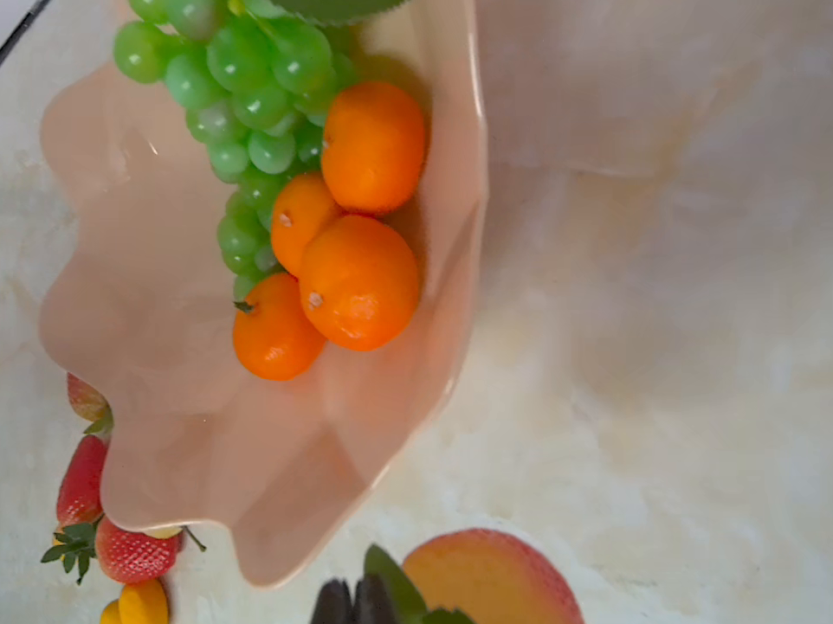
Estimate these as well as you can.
After exchanging the two side halves of this picture, would the right half contain the part of the fruit bowl at (241,452)? Yes.
Compared with panning right, does panning the camera left carry less or more chance of the fruit bowl at (241,452) blocking the middle of the view? More.
